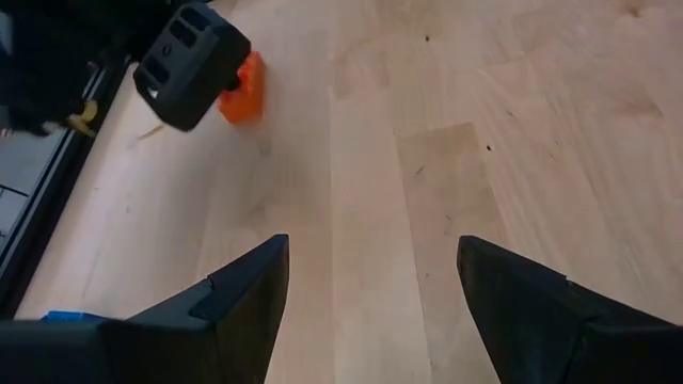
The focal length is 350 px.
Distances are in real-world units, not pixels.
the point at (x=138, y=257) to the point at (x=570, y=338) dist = 10 inches.
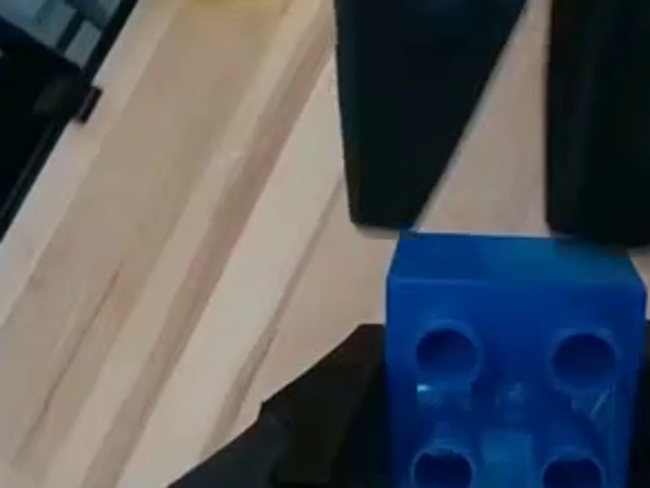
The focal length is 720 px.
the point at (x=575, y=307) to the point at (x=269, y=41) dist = 14 inches.
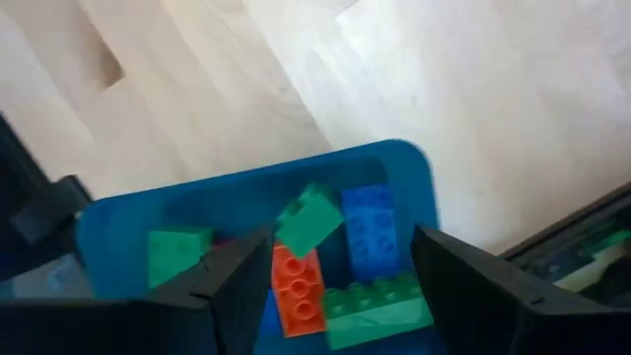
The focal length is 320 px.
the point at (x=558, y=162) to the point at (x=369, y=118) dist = 5 inches.
